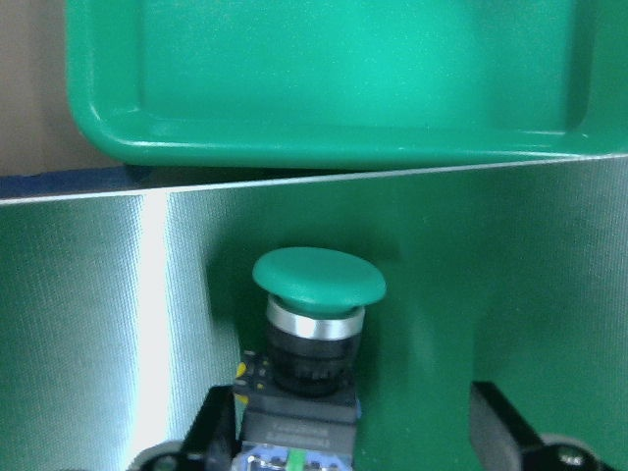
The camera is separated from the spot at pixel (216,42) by 8 inches.
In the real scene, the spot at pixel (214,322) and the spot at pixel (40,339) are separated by 2 inches, point to point.
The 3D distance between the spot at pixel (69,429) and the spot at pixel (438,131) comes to 7 inches.
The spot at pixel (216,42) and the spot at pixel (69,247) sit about 4 inches from each other.
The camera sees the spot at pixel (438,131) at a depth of 8 inches.
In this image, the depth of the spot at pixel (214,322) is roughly 6 inches.
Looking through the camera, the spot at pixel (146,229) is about 6 inches away.
